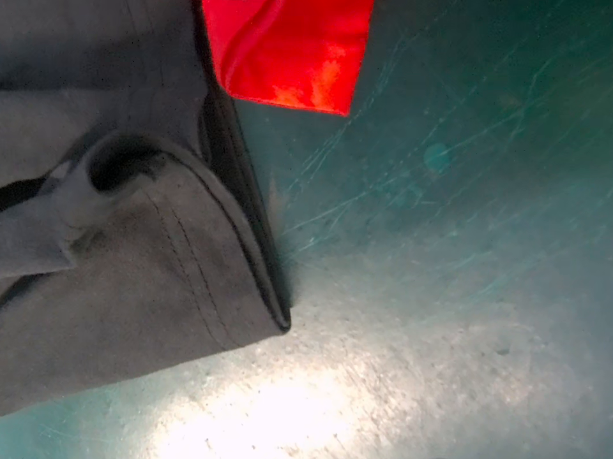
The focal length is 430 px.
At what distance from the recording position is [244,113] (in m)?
0.150

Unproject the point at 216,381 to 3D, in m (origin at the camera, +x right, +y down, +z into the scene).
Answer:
(-0.037, 0.058, 0.170)

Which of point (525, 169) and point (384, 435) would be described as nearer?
point (525, 169)

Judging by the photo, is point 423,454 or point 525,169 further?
point 423,454

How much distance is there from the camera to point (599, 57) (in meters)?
0.143

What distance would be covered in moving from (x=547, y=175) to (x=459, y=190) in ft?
0.076

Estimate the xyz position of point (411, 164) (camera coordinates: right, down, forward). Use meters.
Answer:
(0.031, -0.019, 0.151)

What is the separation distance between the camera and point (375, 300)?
160 mm

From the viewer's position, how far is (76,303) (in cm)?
15.4

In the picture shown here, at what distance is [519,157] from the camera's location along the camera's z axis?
0.149 meters

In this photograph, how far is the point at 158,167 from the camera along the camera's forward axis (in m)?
0.134

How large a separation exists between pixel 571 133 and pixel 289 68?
0.083 meters

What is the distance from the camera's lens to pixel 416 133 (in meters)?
0.149

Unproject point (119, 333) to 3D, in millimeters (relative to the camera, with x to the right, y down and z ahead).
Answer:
(-74, 38, 157)

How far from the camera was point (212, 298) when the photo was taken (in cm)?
15.4

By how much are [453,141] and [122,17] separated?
0.117 meters

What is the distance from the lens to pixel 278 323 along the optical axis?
159mm

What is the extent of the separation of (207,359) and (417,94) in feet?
0.380

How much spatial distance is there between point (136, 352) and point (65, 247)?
50mm

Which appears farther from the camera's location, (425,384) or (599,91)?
(425,384)

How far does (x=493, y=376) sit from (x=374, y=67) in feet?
0.342
